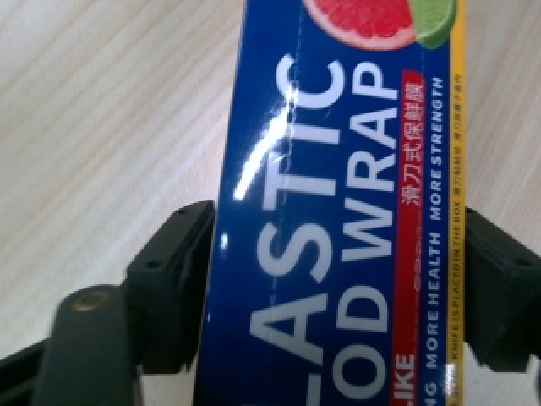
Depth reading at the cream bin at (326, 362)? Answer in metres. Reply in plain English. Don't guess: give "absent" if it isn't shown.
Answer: absent
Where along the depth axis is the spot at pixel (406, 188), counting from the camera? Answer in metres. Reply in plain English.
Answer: 0.069 m, roughly.
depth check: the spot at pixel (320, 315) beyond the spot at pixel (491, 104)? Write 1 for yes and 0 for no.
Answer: 0
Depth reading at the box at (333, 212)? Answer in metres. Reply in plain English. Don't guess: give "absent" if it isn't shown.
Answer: Around 0.068 m.
